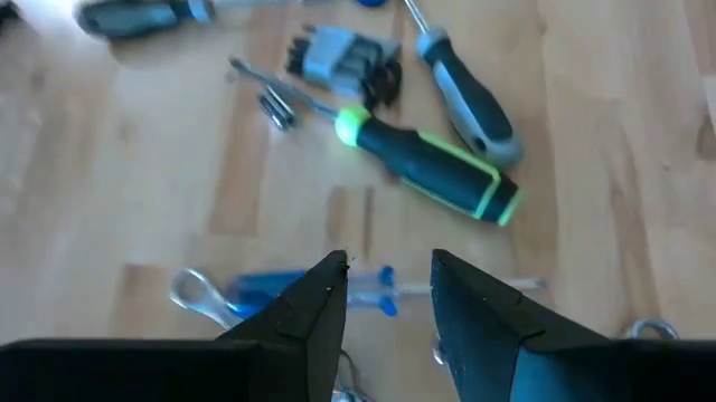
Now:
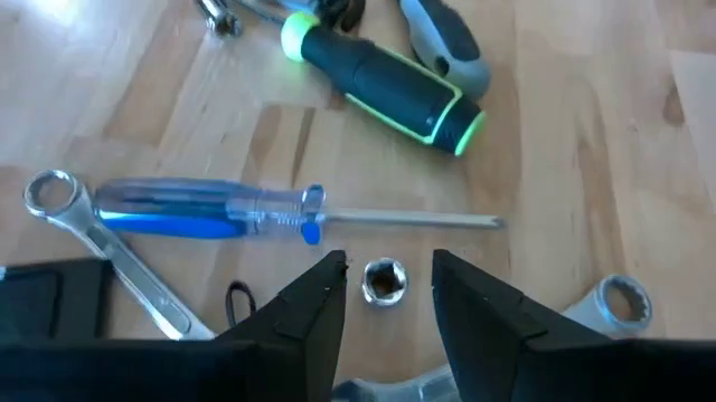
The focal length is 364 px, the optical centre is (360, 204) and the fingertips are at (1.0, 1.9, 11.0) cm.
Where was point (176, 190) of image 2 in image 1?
[282, 283]
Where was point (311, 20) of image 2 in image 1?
[361, 114]
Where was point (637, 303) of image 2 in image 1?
[667, 337]
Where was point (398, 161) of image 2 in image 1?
[450, 229]
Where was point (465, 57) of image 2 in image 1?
[500, 137]
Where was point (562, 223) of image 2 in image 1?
[598, 272]
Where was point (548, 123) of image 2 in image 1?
[582, 174]
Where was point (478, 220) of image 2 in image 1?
[524, 283]
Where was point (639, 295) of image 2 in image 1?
[669, 333]
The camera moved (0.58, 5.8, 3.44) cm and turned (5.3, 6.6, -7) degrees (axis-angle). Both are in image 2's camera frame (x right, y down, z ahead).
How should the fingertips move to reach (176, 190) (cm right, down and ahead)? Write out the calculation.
Same point in image 1: (282, 283)
Lens distortion: small
Without the rotation = (282, 283) rotated by (-5.3, -6.6, 7) degrees = (223, 309)
Shift in y = 309 - 190 = 119 px
Pixels from centre = 309 - 204 = 105 px
Depth = (focal length * move down - pixels from centre * move ahead) / shift = (364 * 5.8 - 105 * 3.44) / 119 = (2111.2 - 361.2) / 119 = 1750 / 119 = 14.7 cm
Right of the camera = (x - centre x) * depth / focal length = (176 - 360) * 14.7 / 364 = -7.4 cm
Down from the camera = (y - centre y) * depth / focal length = (190 - 204) * 14.7 / 364 = -0.6 cm
Offset = (right, down, depth) - fingertips = (-7.4, -0.6, 14.7) - (1.0, 1.9, 11.0) = (-8.4, -2.5, 3.7) cm
Between the fingers? no
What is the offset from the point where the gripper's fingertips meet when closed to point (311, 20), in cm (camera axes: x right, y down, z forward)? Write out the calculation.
Same point in image 1: (361, 114)
Lens distortion: small
Without the rotation = (361, 114) rotated by (-5.3, -6.6, 7) degrees = (328, 147)
Shift in y = 147 - 20 = 127 px
Pixels from centre = 147 - 204 = -57 px
Depth = (focal length * move down - pixels from centre * move ahead) / shift = (364 * 5.8 - (-57) * 3.44) / 127 = (2111.2 - (-196.08)) / 127 = 2307.28 / 127 = 18.2 cm
Right of the camera = (x - centre x) * depth / focal length = (311 - 360) * 18.2 / 364 = -2.4 cm
Down from the camera = (y - centre y) * depth / focal length = (20 - 204) * 18.2 / 364 = -9.2 cm
Offset = (right, down, depth) - fingertips = (-2.4, -9.2, 18.2) - (1.0, 1.9, 11.0) = (-3.4, -11.1, 7.2) cm
Between the fingers? no
